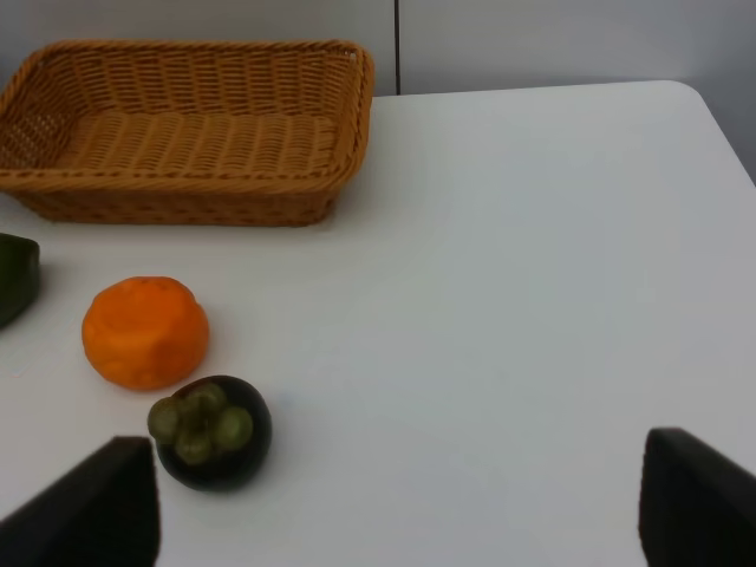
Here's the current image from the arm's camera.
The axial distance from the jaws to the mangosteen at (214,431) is 22.0 cm.
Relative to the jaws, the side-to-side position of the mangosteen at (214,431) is 8.9 cm left.
